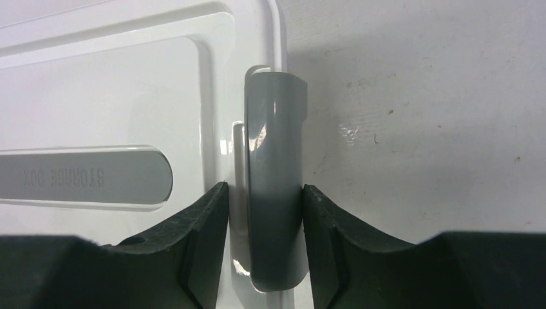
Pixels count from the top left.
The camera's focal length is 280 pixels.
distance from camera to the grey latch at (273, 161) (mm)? 132 mm
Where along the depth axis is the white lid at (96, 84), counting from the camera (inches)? 6.8 in
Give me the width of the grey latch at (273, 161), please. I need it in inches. 1.1 in
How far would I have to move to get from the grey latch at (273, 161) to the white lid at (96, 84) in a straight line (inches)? 5.0 in
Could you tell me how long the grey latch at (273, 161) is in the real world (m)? 0.105 m
